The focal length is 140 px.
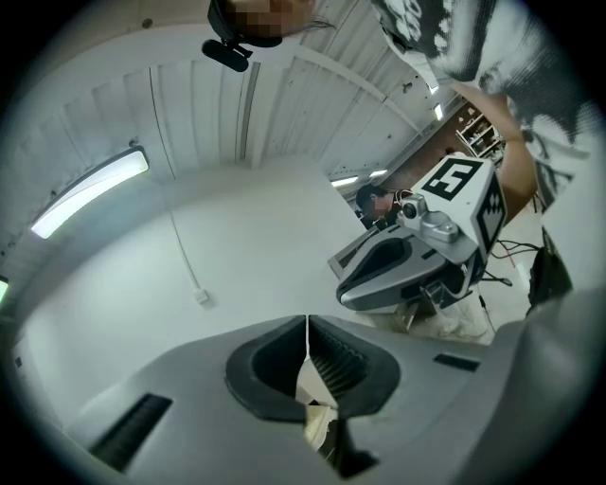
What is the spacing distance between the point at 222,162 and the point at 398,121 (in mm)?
4111

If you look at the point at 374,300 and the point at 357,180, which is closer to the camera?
the point at 374,300

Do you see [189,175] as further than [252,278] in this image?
Yes

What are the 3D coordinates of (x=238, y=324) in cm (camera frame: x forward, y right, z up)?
(98.5, -51.9, -65.9)

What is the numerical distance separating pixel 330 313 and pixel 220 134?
218.0cm

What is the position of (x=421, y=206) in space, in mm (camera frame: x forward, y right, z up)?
(125, 127, 37)

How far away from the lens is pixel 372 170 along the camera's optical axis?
463.2cm

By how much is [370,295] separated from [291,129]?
7.321 feet

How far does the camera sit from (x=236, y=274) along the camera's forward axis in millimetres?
1145

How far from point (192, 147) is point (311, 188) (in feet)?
4.986

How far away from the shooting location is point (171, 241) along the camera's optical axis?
1017mm

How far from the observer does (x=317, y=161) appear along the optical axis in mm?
2700

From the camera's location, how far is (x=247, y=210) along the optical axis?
1.429 meters

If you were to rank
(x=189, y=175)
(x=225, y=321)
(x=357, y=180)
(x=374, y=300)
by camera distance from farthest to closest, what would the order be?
1. (x=357, y=180)
2. (x=189, y=175)
3. (x=225, y=321)
4. (x=374, y=300)

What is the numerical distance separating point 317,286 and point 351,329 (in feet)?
4.437

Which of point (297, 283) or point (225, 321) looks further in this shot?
point (297, 283)

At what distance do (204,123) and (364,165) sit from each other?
4471mm

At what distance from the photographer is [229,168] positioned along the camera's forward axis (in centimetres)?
156.6

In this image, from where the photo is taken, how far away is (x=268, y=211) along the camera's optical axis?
151.7cm

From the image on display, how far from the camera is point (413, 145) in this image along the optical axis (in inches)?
155.39

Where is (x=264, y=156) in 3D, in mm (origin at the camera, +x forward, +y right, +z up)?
(1857, -564, 1233)

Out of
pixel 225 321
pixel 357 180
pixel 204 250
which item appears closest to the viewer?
pixel 225 321

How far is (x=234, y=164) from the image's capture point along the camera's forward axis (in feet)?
5.304
